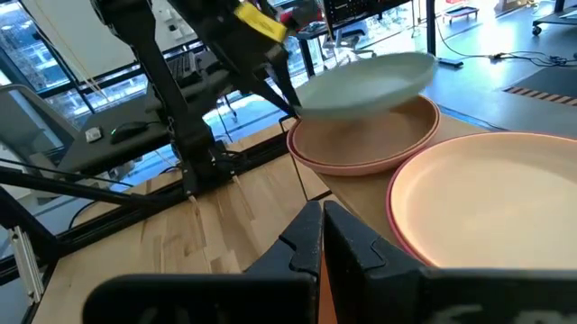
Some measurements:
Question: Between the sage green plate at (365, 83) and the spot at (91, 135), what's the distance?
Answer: 103 centimeters

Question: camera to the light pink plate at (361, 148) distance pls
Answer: 37 centimeters

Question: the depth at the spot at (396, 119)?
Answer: 40 centimeters

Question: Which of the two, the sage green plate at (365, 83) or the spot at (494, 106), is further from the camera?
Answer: the spot at (494, 106)

